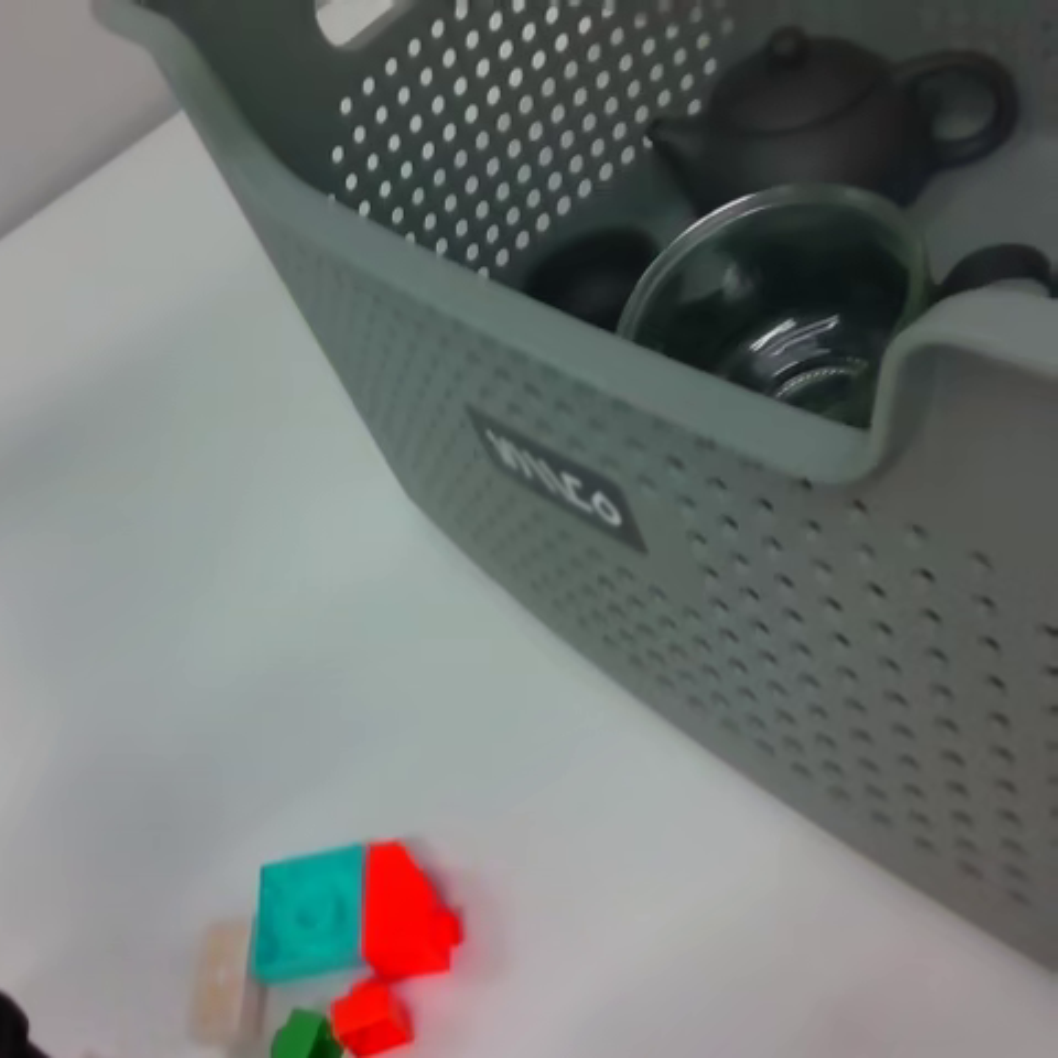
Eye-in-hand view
the red block at (408, 926) measured width: 2 cm
the grey-green storage bin at (825, 596) camera range: 23 cm
Distance (the teal block at (311, 893), the red block at (408, 926)): 3 cm
